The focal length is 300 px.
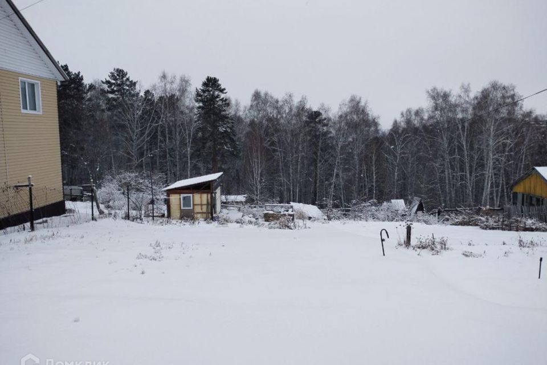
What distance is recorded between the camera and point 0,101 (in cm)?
1065

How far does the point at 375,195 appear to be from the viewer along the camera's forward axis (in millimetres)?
36375

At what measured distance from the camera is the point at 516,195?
72.0 ft

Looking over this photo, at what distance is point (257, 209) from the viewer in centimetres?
2383

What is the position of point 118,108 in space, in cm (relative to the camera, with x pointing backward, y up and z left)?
(-2967, 739, 1542)

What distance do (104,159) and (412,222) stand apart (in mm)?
31291

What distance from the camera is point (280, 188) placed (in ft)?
119

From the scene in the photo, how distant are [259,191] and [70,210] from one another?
17.5 m

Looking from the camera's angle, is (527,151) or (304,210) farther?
(527,151)

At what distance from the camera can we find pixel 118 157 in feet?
119

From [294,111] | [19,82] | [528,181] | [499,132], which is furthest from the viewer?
[294,111]

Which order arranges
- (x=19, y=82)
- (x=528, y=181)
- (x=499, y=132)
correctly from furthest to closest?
(x=499, y=132) > (x=528, y=181) > (x=19, y=82)

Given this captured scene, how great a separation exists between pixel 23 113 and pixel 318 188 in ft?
97.0

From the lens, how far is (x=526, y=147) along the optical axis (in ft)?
92.6

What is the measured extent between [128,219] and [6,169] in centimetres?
447

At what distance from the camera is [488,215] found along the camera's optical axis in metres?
16.5

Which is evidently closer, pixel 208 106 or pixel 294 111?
pixel 208 106

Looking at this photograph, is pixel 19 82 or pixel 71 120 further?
pixel 71 120

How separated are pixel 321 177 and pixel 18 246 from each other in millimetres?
31990

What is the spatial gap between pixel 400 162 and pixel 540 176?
20.5 meters

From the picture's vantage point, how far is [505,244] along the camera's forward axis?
8.91m

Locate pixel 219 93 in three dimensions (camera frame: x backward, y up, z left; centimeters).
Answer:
(-2917, 871, 526)

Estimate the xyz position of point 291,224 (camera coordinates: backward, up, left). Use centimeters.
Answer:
(-1316, -185, -79)
